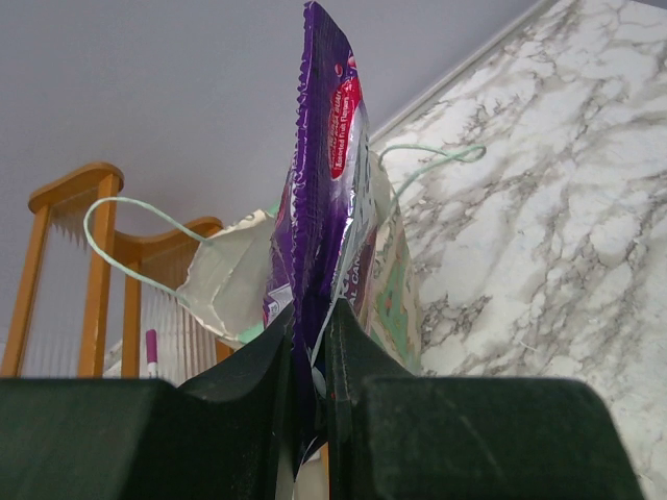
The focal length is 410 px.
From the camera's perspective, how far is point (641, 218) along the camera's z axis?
515 millimetres

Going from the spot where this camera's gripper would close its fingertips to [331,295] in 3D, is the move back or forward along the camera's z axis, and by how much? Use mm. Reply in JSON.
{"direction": "back", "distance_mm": 35}

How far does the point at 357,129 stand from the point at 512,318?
460mm

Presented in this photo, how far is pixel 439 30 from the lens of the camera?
0.681 m

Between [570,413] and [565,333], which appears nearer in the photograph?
[570,413]

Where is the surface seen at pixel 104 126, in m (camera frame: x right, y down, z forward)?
(-0.282, -0.156, 0.490)

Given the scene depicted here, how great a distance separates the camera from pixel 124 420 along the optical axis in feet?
0.102

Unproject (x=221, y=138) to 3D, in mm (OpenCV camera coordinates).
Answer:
(-166, -169, 585)

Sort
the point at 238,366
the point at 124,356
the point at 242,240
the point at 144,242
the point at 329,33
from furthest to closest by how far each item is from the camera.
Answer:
1. the point at 144,242
2. the point at 124,356
3. the point at 242,240
4. the point at 329,33
5. the point at 238,366

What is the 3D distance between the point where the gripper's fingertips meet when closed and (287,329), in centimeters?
4.2

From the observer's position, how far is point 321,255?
113mm

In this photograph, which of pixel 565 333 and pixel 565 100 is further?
pixel 565 100

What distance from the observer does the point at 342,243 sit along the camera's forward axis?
0.115 meters

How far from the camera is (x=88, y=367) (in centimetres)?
31.1

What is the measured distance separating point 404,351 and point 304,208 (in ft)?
1.104

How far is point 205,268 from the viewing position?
409 mm

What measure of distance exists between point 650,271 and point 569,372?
0.160m

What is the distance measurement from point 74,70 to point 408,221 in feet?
1.511

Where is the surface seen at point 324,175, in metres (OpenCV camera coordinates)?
(-0.003, -0.022, 0.112)

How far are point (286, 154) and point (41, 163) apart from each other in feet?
1.088

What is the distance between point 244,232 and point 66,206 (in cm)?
20.3

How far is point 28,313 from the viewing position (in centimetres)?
36.8

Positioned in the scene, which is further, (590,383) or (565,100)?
(565,100)

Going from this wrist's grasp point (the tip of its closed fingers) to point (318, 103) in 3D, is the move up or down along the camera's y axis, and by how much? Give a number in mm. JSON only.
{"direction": "up", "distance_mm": 59}

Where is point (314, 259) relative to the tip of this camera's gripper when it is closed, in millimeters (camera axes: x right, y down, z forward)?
(1, -17, -40)

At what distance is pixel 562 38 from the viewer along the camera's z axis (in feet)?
2.297

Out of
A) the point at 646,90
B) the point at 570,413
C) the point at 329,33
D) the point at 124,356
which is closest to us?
the point at 570,413
